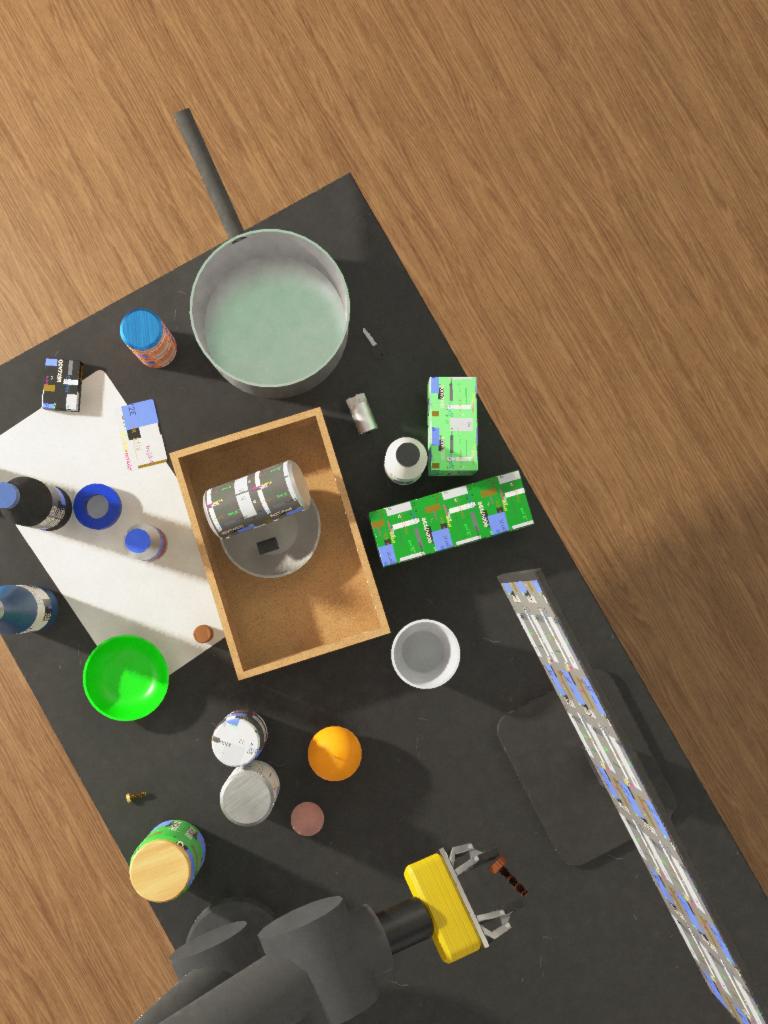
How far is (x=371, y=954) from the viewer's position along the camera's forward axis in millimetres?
1417

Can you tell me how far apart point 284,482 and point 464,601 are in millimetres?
301

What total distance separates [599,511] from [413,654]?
921 millimetres

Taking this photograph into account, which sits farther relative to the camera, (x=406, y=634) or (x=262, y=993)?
(x=406, y=634)

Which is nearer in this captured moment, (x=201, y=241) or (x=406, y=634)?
(x=406, y=634)

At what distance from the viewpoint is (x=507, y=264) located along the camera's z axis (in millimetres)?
2606

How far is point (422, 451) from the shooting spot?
1674 millimetres

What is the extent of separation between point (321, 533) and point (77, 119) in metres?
1.26

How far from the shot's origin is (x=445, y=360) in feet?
5.87

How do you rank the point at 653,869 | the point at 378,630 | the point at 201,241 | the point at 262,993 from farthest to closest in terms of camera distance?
the point at 201,241, the point at 378,630, the point at 653,869, the point at 262,993

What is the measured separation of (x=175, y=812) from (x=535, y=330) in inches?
49.79

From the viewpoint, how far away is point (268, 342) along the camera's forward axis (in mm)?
1782

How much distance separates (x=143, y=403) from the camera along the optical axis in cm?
177.7

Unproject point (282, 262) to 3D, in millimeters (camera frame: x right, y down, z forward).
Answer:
(-135, -333, 1789)

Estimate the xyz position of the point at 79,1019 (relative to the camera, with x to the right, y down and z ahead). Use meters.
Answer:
(-0.568, 0.946, 2.502)

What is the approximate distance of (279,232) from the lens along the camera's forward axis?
168.2 cm

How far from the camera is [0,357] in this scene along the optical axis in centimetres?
257.6
